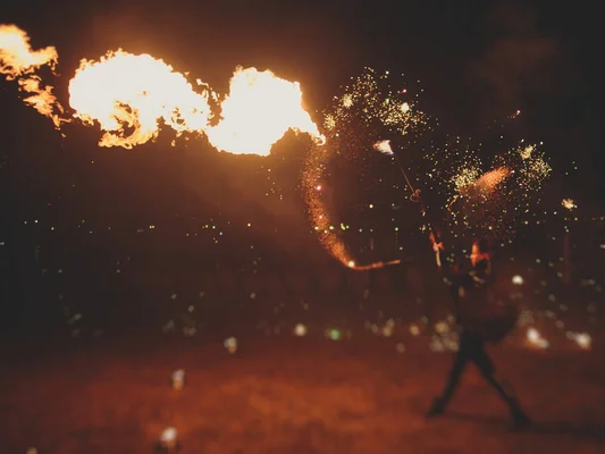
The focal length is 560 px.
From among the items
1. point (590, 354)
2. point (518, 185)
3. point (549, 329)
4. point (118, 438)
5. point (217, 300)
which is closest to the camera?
point (118, 438)

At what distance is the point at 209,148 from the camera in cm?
1359

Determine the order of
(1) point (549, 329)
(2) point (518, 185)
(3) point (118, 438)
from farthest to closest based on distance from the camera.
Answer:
1. (2) point (518, 185)
2. (1) point (549, 329)
3. (3) point (118, 438)

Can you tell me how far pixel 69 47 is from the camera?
10.7m

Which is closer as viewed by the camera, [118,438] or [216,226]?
[118,438]

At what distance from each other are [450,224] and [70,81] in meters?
8.74

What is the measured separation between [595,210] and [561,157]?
2.51 m

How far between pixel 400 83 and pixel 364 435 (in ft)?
32.6

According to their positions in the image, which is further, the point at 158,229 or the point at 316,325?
the point at 158,229

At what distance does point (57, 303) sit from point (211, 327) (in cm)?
451

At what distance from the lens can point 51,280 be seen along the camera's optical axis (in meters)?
13.2

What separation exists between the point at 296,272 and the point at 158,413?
23.8ft

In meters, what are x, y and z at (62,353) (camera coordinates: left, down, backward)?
(3.29, 1.74, -7.78)

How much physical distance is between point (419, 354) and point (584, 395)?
6.92 feet

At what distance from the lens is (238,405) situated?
5.49 meters

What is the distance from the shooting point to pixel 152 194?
1372cm

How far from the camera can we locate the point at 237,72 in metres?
9.03

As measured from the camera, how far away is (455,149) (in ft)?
43.5

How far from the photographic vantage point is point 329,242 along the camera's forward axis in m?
12.6

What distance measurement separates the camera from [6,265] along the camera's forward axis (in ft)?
42.9

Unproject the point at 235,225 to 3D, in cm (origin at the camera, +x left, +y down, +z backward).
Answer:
(159, -4, -1340)

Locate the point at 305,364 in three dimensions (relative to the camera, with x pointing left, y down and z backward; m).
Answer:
(-0.04, 1.67, -6.80)

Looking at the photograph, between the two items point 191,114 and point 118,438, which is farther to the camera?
point 191,114
